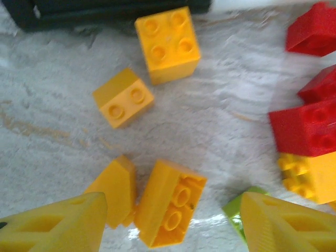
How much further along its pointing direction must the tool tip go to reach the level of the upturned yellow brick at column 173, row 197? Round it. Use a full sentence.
The approach-axis offset between the TCP and the upturned yellow brick at column 173, row 197 is 1 inch.
